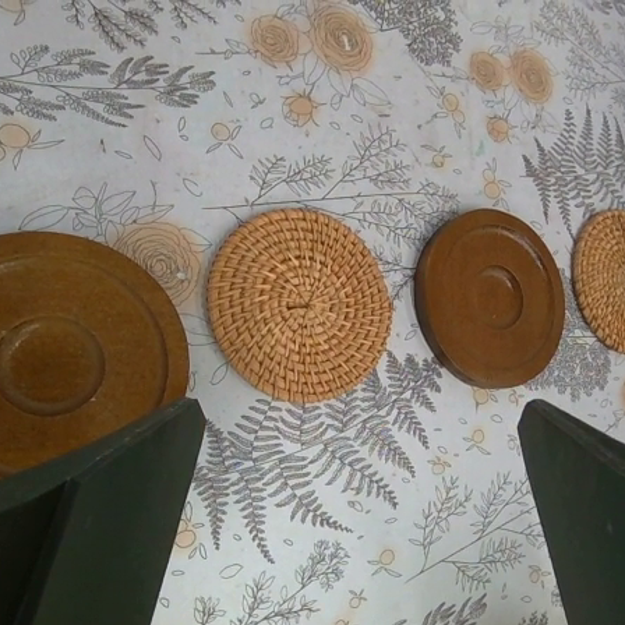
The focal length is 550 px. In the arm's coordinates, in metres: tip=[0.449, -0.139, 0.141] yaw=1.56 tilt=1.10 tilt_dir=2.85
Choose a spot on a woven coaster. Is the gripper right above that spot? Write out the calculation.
Woven coaster: at (300, 306)
Spot straight below the gripper: (236, 417)
Gap right in the image ≈ 0.028 m
Gap up in the image ≈ 0.055 m
Image right, in the arm's axes = (cos(yaw), sin(yaw)) = (cos(1.56), sin(1.56)) = (0.011, 1.000)
Image up, in the arm's axes = (-sin(yaw), cos(yaw)) = (-1.000, 0.011)
Move = gap right × image right + gap up × image up = 0.028 × (0.011, 1.000) + 0.055 × (-1.000, 0.011) = (-0.055, 0.029) m
New position = tip + move = (0.449, -0.139) + (-0.055, 0.029) = (0.394, -0.110) m
Distance to move = √((-0.055)² + 0.029²) = 0.062 m
Lined up (within 0.02 m)? 0.062 ≥ 0.02, so no
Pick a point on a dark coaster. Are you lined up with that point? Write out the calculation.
Dark coaster: at (488, 285)
Spot straight below the gripper: (236, 417)
Gap right in the image ≈ 0.149 m
Gap up in the image ≈ 0.081 m
Image right, in the arm's axes = (cos(yaw), sin(yaw)) = (cos(1.56), sin(1.56)) = (0.011, 1.000)
Image up, in the arm's axes = (-sin(yaw), cos(yaw)) = (-1.000, 0.011)
Move = gap right × image right + gap up × image up = 0.149 × (0.011, 1.000) + 0.081 × (-1.000, 0.011) = (-0.079, 0.150) m
New position = tip + move = (0.449, -0.139) + (-0.079, 0.150) = (0.370, 0.011) m
Distance to move = √((-0.079)² + 0.150²) = 0.170 m
Lined up (within 0.02 m)? 0.170 ≥ 0.02, so no
